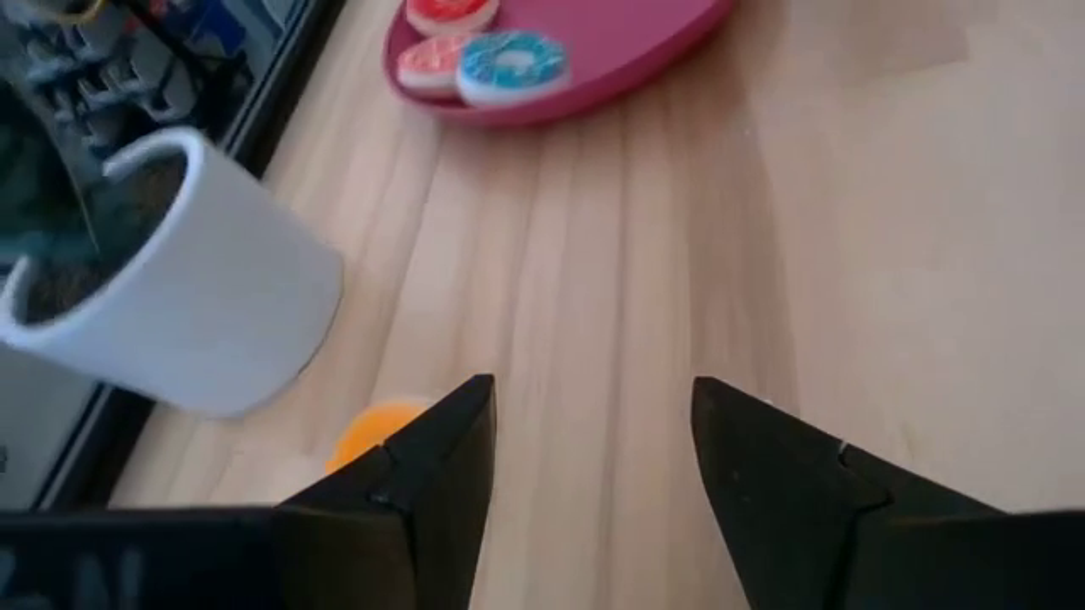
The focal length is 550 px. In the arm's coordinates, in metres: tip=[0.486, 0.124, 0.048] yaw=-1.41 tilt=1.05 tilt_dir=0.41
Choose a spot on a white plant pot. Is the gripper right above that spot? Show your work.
White plant pot: at (187, 282)
Going straight down, the gripper lands at: (662, 486)
Error right in the picture: about -0.136 m
Error up in the picture: about 0.067 m
Picture right, in the arm's axes = (cos(yaw), sin(yaw)) = (cos(-1.41), sin(-1.41)) = (0.160, -0.987)
Picture up, in the arm's axes = (-sin(yaw), cos(yaw)) = (0.987, 0.160)
Move = error right * picture right + error up * picture up = -0.136 * (0.160, -0.987) + 0.067 * (0.987, 0.160) = (0.044, 0.145) m
New position = tip + move = (0.486, 0.124) + (0.044, 0.145) = (0.530, 0.269) m
Length of the move = sqrt(0.044^2 + 0.145^2) = 0.152 m
Lined up (within 0.02 m)? 0.152 >= 0.02, so no
